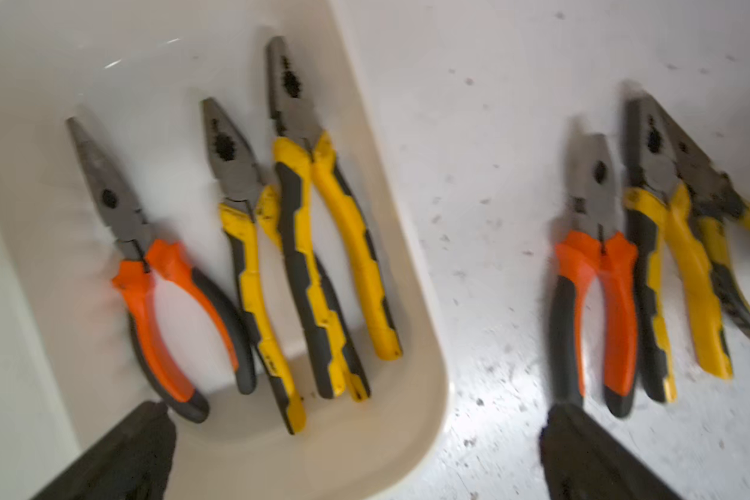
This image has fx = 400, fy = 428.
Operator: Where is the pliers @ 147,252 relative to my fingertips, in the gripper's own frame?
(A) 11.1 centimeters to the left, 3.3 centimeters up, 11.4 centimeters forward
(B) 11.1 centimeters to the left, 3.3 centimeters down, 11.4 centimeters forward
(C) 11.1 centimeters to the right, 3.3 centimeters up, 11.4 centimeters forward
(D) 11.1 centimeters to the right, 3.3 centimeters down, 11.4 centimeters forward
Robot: (B)
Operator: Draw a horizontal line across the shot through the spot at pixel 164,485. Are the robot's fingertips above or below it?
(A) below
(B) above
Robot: (B)
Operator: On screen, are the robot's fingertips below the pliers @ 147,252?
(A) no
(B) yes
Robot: (B)
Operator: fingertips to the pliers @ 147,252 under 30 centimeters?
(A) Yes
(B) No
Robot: (A)
